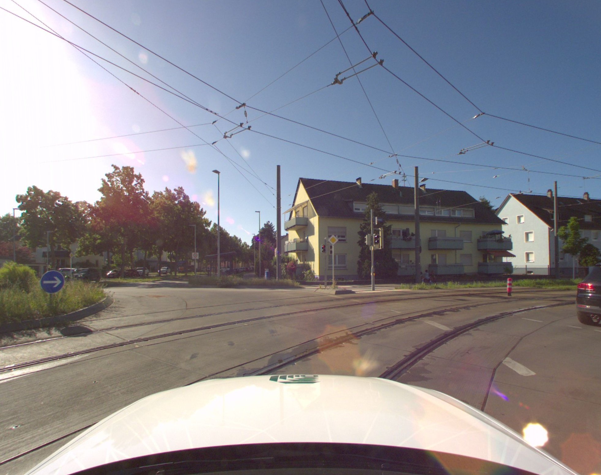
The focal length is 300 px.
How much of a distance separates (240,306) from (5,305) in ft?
19.5

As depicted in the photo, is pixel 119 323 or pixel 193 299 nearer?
pixel 119 323

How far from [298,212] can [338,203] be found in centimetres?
640

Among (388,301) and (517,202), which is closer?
(388,301)

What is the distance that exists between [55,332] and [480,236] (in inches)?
1610

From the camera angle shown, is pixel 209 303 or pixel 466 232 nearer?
pixel 209 303

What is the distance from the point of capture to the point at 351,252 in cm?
3124

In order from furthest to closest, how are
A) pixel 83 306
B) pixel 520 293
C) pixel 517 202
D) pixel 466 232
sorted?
1. pixel 517 202
2. pixel 466 232
3. pixel 520 293
4. pixel 83 306

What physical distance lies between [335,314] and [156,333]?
483 centimetres

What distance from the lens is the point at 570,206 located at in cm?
4587

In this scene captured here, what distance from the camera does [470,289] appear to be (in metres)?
17.1

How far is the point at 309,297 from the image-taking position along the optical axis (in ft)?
41.7

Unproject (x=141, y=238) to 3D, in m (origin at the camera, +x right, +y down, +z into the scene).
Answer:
(-19.43, 0.16, 35.62)

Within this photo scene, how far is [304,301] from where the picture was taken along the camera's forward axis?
1152 centimetres

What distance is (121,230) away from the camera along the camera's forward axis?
116ft

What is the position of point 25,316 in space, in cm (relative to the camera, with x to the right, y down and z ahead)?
(-655, 185, 673)

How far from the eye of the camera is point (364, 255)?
27.6 metres

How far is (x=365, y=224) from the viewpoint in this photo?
28009mm

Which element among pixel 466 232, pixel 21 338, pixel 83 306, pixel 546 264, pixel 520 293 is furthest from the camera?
pixel 546 264

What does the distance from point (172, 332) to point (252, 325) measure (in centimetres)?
179

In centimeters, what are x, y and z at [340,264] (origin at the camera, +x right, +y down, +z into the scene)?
(402, 285, 3081)

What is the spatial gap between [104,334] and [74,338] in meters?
0.52

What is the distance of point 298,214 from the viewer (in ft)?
122
